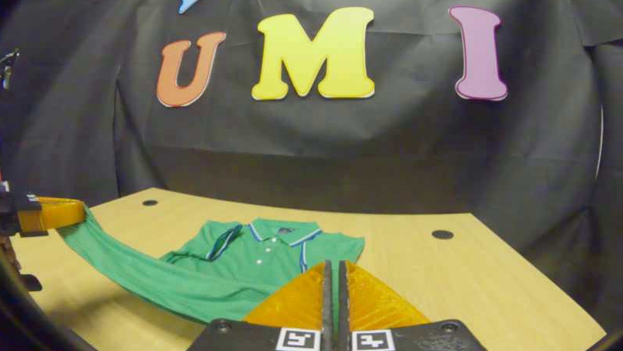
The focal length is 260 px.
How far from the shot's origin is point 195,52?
0.706 m

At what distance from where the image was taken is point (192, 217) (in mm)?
626

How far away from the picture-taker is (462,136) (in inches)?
21.02

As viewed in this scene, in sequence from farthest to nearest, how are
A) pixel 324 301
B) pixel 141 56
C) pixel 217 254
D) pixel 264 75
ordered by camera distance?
1. pixel 141 56
2. pixel 264 75
3. pixel 217 254
4. pixel 324 301

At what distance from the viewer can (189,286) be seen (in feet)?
1.040

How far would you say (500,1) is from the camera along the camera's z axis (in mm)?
381

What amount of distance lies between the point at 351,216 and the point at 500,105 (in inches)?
20.76

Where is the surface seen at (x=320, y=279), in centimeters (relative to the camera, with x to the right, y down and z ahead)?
(0.3, 6.4, 12.4)

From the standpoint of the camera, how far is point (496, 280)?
310 mm

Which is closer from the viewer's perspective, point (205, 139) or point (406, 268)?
point (406, 268)

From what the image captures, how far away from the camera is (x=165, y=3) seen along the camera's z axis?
0.721 m

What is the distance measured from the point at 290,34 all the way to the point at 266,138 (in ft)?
1.177

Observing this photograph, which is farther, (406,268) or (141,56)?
(141,56)

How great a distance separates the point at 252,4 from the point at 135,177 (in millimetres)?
866

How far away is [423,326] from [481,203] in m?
0.679

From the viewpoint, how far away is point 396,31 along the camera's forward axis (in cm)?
52.9

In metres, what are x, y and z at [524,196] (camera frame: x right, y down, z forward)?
(0.573, 0.085, 0.490)

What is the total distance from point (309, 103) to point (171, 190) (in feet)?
2.054

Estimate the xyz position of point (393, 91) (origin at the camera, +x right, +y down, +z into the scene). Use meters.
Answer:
(0.202, -0.237, 0.558)

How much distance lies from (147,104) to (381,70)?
0.845 meters

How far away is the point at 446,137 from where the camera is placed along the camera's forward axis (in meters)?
0.549

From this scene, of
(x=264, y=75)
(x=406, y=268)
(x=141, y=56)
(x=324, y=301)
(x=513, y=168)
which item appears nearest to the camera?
(x=324, y=301)
